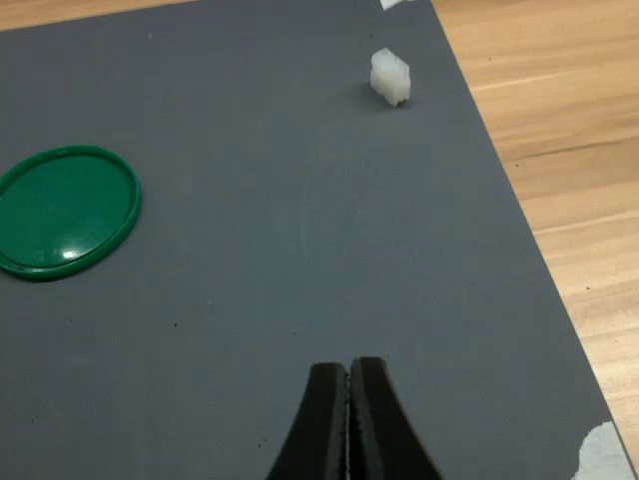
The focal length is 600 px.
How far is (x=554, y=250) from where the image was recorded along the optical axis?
1.015 ft

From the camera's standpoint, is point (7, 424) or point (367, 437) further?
point (7, 424)

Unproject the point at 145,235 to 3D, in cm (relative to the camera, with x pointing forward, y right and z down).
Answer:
(33.0, -9.5, -0.2)

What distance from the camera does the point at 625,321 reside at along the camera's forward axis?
0.286 meters

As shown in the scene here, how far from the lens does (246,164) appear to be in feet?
1.164

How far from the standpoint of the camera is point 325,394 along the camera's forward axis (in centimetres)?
14.6

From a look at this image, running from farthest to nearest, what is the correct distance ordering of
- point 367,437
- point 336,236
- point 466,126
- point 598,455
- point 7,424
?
point 466,126 > point 336,236 > point 7,424 > point 598,455 > point 367,437

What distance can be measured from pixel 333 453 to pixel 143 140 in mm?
285

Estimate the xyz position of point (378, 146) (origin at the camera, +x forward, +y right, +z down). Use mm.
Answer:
(356, 35, -55)

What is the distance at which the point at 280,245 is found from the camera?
321 mm

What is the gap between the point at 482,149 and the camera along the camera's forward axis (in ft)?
1.146

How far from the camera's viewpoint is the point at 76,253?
0.320m

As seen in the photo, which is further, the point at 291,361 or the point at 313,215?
the point at 313,215

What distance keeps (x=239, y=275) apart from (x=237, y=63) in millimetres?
165

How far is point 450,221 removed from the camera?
32.3 centimetres

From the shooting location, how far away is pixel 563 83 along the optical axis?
37.5 cm

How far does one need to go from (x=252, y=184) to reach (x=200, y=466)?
0.154 m

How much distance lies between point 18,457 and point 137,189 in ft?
0.478

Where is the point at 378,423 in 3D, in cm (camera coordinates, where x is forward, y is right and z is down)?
(14.0, 1.4, 4.2)

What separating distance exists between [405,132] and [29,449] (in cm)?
25.4

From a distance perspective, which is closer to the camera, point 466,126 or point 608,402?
point 608,402

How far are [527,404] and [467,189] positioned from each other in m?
0.120

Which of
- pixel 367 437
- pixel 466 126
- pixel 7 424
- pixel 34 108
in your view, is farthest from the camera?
pixel 34 108
